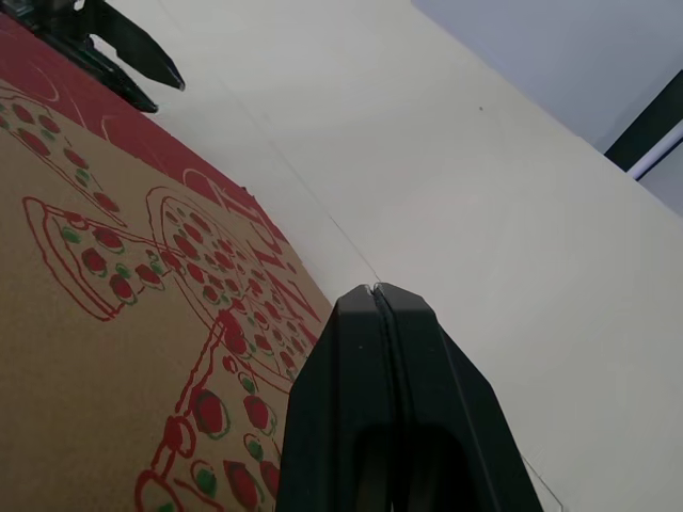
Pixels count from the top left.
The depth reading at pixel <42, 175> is eleven centimetres.
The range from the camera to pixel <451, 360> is seven centimetres.
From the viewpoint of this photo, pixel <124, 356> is ten centimetres away.
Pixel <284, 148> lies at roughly forty-one centimetres from the camera.
